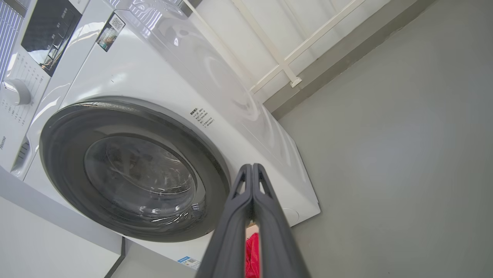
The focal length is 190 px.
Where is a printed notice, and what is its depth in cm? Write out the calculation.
Pixel: (201, 115)
Opposite edges: (194, 108), (210, 124)
Size in pixels = √((210 - 194)² + (124 - 108)²) = 23 px
Physical size ≈ 4.7 cm
Depth = focal length × physical size / size in pixels = 190 × 4.7 / 23 = 38.8 cm
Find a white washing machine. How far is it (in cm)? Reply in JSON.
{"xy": [136, 124], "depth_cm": 37.8}
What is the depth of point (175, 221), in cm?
56.9
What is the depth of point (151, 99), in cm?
38.8
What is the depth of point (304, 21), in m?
1.069
